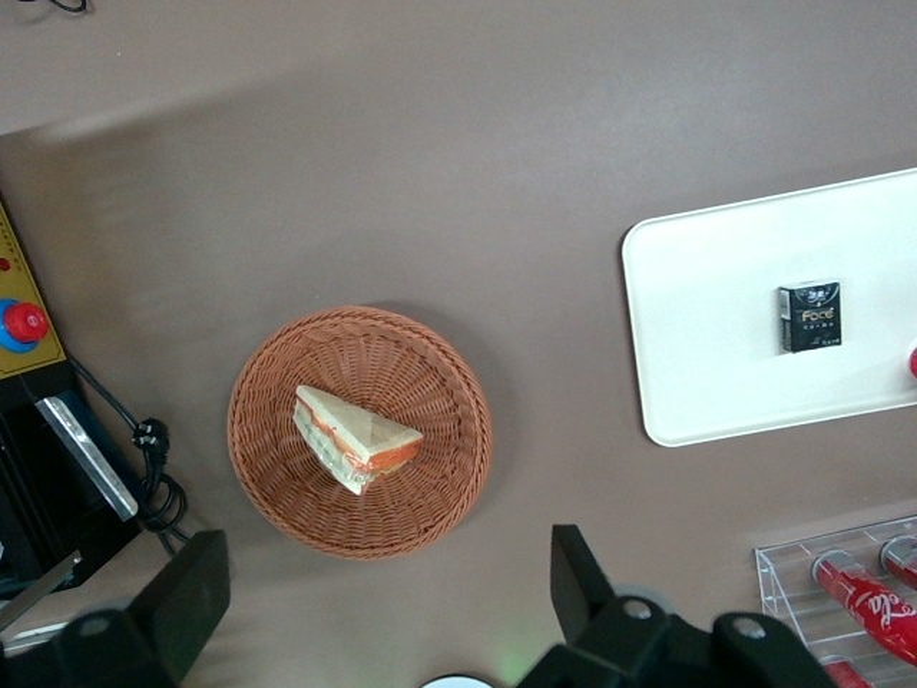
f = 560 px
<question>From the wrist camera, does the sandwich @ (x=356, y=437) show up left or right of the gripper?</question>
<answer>Left</answer>
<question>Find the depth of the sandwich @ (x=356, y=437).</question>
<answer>54.8 cm</answer>
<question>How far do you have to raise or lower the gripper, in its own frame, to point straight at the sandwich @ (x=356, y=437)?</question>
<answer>9.6 cm down</answer>
